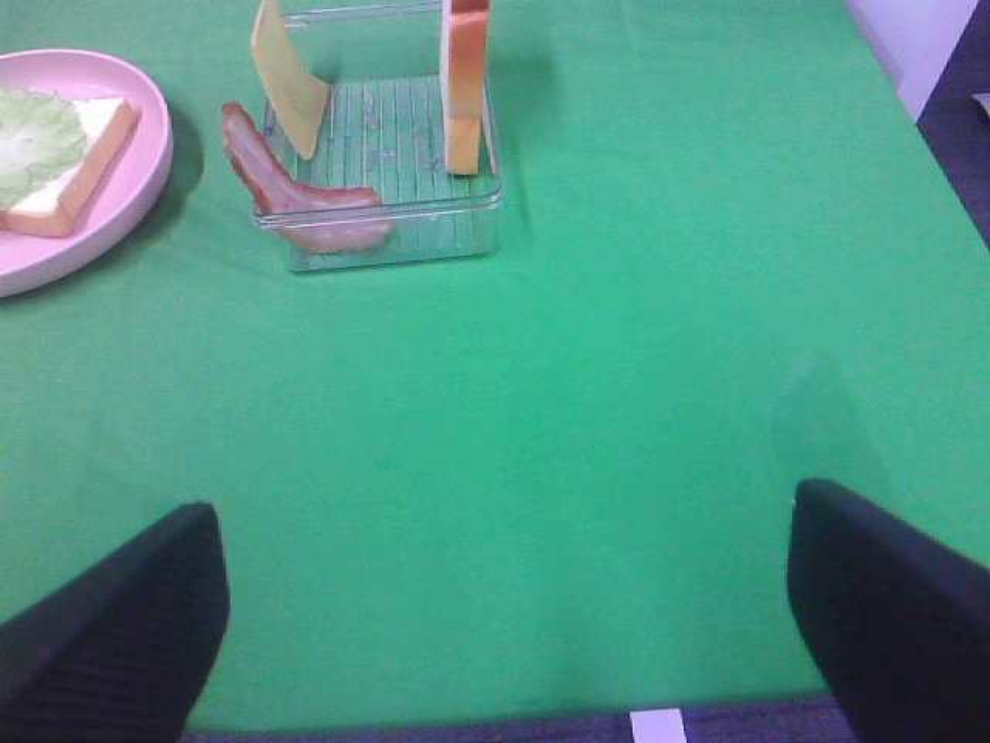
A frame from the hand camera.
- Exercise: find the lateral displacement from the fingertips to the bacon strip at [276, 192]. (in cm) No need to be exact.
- Left 11 centimetres.
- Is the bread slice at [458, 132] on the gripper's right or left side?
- Left.
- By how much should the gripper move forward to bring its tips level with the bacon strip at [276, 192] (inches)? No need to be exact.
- About 13 inches.
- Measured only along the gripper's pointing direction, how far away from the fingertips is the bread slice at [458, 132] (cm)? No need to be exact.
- About 37 centimetres.
